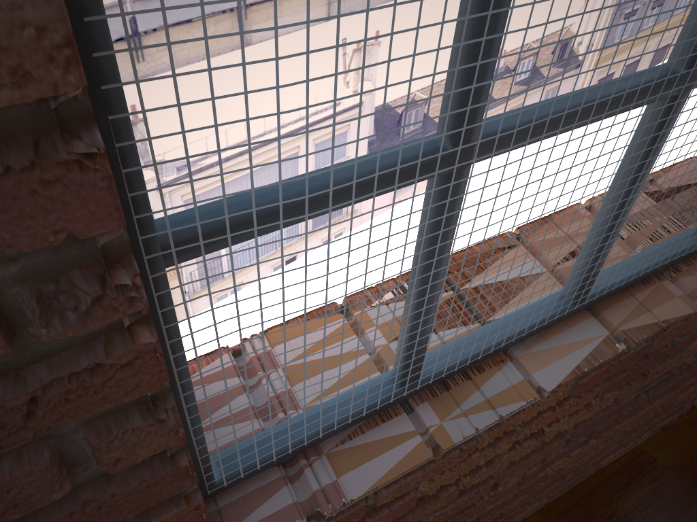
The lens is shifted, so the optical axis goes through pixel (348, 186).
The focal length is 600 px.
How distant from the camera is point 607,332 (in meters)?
0.90

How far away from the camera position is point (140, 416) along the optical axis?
0.40 meters

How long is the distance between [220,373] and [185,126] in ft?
13.4

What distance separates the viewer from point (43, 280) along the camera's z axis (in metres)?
0.30

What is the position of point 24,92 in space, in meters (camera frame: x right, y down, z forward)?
(-0.12, -0.04, 0.23)

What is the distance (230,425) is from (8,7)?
2.19 ft

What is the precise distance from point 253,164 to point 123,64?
63.8 inches

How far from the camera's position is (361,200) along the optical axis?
500mm

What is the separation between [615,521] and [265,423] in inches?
40.0

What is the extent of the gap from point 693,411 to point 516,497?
700mm

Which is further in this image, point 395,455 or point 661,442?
point 661,442

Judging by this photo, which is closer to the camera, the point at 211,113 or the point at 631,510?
the point at 631,510

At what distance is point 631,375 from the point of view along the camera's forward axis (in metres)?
1.00

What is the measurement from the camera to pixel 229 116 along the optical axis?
16.1 feet

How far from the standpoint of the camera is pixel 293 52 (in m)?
4.96

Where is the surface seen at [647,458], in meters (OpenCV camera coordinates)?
(0.73, 0.67, 1.46)

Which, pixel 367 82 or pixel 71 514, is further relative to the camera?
pixel 367 82

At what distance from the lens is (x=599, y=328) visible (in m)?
0.90

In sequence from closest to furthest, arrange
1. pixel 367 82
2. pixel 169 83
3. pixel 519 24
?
pixel 169 83 → pixel 367 82 → pixel 519 24

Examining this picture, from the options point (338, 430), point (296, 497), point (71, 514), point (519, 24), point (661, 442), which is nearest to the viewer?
point (71, 514)

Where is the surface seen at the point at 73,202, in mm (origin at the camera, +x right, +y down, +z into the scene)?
(-122, 7, 264)

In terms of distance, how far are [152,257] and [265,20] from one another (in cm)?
441

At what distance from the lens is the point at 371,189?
19.6 inches
